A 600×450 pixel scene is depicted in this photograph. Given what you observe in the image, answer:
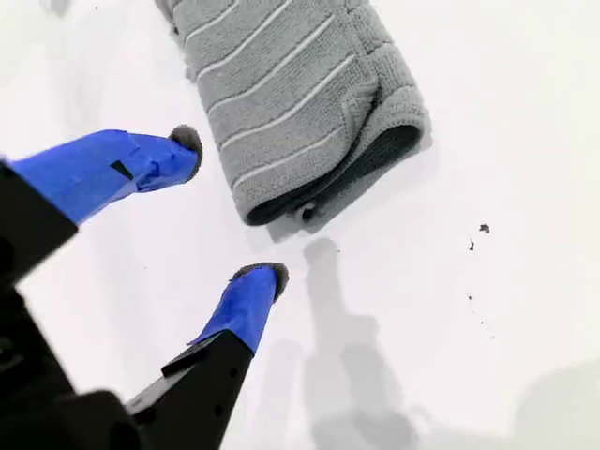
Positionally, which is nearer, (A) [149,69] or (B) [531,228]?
(B) [531,228]

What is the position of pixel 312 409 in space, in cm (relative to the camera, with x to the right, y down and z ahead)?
(0.4, 8.6, 19.9)

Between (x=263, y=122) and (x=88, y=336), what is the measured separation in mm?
193

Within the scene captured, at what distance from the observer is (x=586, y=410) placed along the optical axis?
0.149 meters

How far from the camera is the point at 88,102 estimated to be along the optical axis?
30.1 cm

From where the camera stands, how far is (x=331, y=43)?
0.606ft

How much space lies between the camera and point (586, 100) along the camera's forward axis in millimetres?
153

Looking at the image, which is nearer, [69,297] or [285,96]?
[285,96]

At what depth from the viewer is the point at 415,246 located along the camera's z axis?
18.4cm

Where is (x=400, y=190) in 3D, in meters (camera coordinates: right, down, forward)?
(0.043, -0.015, 0.189)

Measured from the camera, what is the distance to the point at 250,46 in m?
0.204

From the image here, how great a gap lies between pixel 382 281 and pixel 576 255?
0.074 m

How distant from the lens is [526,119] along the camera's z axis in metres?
0.164

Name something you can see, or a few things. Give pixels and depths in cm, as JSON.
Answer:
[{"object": "towel", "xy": [290, 94], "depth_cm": 19.2}]

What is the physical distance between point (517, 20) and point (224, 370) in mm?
170

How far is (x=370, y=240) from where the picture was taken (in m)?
0.194

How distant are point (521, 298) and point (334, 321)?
0.262 ft

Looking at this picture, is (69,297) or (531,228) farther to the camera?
(69,297)
